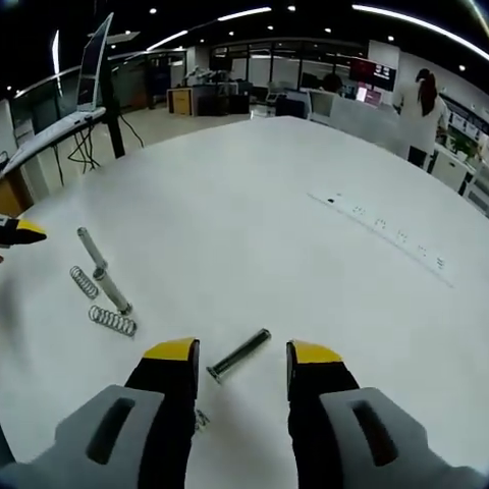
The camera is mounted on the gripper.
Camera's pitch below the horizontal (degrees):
44
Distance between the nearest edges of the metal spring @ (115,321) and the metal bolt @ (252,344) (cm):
7.4
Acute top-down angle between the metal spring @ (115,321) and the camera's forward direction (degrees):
82
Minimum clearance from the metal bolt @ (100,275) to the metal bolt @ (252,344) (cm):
9.3
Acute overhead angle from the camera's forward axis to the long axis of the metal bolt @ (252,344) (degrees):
50
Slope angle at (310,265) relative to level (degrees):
0
